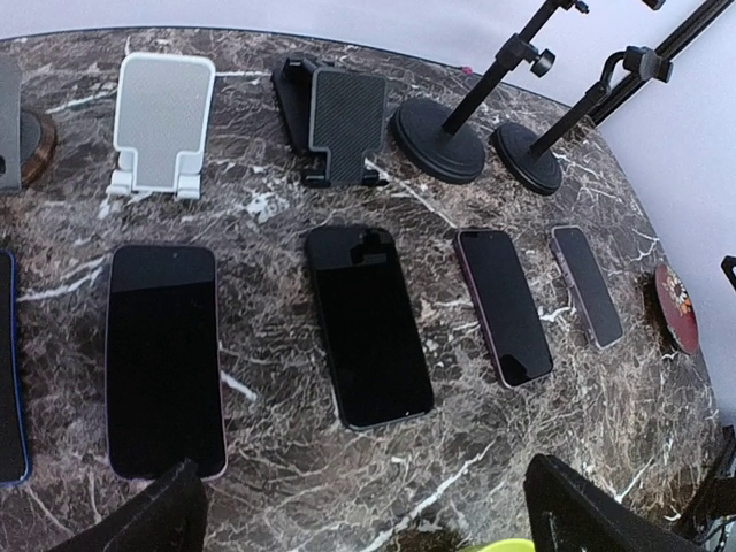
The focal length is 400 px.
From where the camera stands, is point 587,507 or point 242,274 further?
point 242,274

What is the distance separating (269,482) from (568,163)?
1.885 feet

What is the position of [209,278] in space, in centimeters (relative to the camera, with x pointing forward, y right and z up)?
(24.1, -9.5, -0.1)

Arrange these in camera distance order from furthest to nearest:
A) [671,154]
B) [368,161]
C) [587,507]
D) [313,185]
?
[671,154], [368,161], [313,185], [587,507]

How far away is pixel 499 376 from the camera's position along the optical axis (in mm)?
304

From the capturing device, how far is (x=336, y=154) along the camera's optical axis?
30.6 cm

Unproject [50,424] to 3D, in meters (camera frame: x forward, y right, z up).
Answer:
(0.171, -0.181, -0.086)

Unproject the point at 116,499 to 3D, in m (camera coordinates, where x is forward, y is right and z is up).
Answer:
(0.171, -0.138, -0.126)

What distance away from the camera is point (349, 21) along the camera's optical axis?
0.432 metres

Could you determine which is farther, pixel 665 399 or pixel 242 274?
pixel 665 399

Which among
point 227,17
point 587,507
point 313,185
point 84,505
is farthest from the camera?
point 227,17

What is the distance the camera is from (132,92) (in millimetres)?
210

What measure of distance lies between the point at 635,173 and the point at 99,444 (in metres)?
0.950

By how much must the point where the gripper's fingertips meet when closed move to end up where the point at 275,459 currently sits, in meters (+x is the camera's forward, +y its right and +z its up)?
(0.126, -0.053, -0.056)

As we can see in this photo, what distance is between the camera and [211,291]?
238 millimetres

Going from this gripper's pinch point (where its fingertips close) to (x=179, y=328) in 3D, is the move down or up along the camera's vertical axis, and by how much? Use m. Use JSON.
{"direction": "up", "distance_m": 0.023}

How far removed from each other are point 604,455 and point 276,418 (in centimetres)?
33.1

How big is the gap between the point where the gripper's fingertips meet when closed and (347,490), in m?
0.157

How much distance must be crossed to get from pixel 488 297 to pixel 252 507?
9.78 inches

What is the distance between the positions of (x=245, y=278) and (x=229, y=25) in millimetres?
340

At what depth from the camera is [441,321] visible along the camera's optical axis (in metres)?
0.309

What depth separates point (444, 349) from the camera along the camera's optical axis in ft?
0.984

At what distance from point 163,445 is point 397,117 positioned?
351mm

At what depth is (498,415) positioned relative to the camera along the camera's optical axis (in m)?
0.294

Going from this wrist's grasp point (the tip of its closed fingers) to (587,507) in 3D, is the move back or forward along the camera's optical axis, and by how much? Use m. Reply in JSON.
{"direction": "back", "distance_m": 0.031}

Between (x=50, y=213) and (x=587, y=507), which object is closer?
(x=587, y=507)

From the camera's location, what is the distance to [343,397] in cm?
24.7
